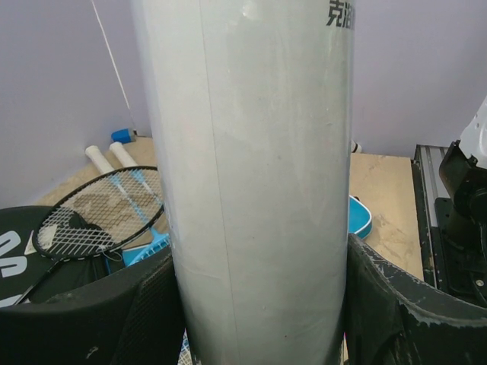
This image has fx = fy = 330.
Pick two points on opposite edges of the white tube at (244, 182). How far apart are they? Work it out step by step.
True span ≈ 5.0 cm
Edge pixels: (163, 182), (348, 182)
Span in the image = 348 − 163 = 185 px
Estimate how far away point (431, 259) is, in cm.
46.3
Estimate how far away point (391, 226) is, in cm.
52.4
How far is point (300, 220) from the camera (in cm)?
8.3
